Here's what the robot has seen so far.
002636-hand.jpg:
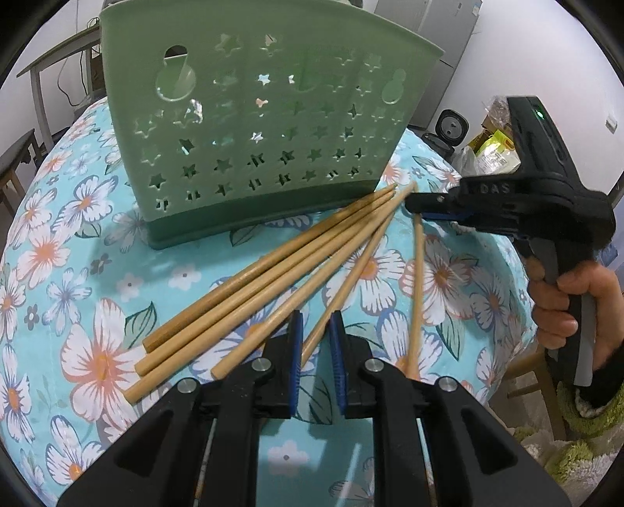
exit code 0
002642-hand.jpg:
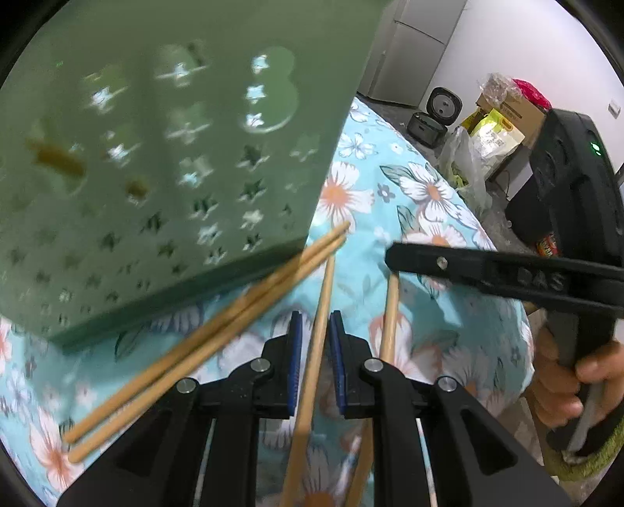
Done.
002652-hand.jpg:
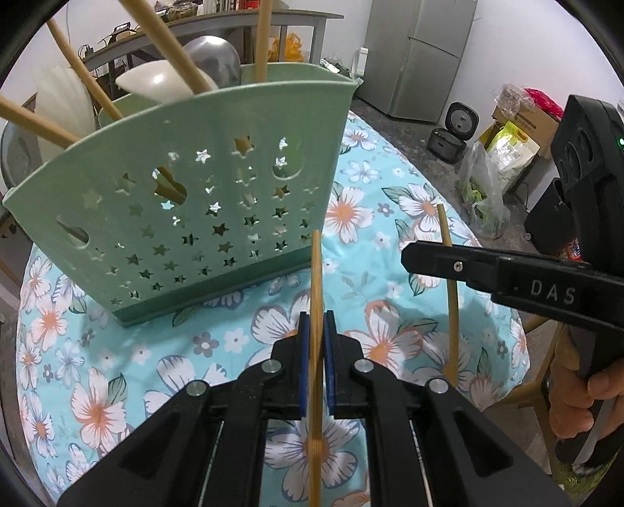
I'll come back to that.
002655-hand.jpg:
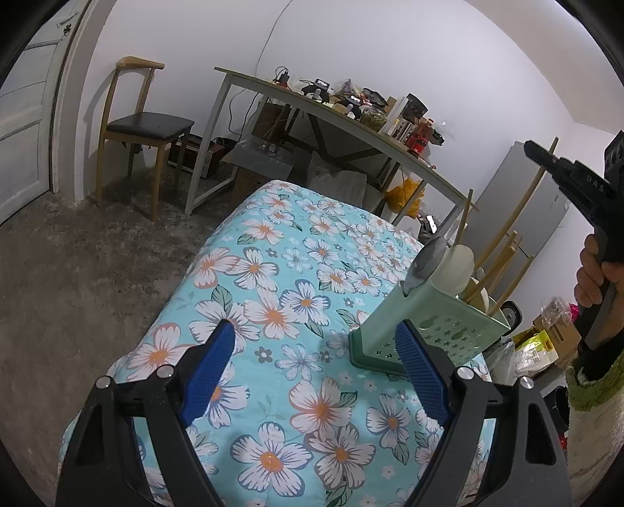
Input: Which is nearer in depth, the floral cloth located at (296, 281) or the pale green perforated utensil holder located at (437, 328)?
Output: the pale green perforated utensil holder
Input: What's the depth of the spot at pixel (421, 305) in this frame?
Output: approximately 21.2 cm
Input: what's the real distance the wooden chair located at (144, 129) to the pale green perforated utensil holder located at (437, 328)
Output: approximately 111.4 cm
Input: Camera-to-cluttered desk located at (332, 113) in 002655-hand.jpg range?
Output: approximately 73.8 cm
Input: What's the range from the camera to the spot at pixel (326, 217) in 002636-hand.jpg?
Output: approximately 16.7 cm
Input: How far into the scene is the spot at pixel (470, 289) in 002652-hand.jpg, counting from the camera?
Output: approximately 19.5 cm
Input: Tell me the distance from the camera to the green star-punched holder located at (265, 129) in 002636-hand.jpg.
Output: approximately 10.7 cm
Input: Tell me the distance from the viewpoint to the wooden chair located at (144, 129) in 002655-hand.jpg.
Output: approximately 68.2 cm
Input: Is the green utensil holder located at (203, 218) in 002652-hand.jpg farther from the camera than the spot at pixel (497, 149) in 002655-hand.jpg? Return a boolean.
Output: false
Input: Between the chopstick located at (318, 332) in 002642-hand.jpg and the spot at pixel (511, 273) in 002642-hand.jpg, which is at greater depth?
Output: the chopstick located at (318, 332) in 002642-hand.jpg
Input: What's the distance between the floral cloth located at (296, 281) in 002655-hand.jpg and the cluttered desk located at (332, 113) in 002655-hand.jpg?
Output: approximately 69.6 cm
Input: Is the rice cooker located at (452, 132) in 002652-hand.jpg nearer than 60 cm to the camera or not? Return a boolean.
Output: false
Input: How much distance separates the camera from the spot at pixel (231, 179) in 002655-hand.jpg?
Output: approximately 146.2 cm
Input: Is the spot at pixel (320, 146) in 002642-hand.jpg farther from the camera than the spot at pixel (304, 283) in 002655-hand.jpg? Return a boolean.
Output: false
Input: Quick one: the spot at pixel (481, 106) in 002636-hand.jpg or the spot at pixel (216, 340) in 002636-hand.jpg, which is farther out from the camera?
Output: the spot at pixel (481, 106) in 002636-hand.jpg
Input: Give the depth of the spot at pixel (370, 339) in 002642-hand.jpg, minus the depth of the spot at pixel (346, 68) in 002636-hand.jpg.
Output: 3.5 cm
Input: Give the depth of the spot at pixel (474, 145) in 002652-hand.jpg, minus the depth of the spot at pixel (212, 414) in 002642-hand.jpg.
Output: 81.6 cm
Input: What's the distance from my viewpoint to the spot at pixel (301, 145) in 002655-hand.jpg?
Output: approximately 170.4 cm
